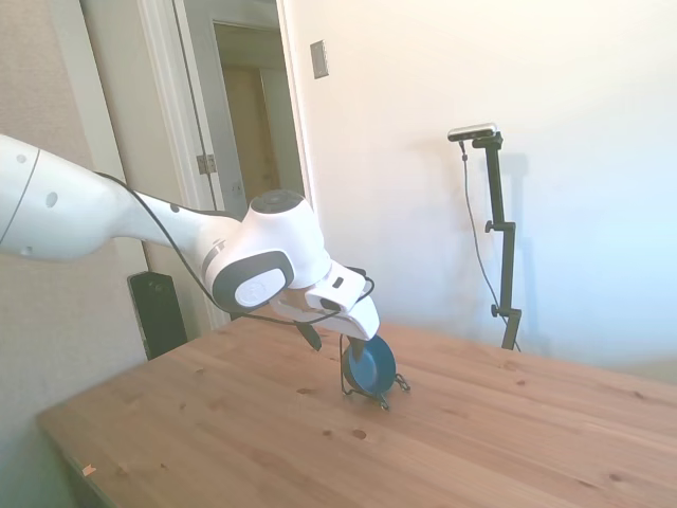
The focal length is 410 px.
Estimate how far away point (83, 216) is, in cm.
40.7
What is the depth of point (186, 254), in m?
0.614
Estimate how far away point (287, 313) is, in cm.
72.6
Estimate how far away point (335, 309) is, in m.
0.606
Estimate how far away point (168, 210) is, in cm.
56.8
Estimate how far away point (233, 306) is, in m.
0.545
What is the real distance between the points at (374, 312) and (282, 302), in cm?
16.6
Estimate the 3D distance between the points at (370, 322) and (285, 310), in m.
0.166
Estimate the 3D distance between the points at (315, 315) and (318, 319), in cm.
0.8
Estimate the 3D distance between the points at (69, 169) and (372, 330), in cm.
44.6
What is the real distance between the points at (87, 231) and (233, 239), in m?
0.172
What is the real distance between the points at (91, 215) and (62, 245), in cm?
3.9
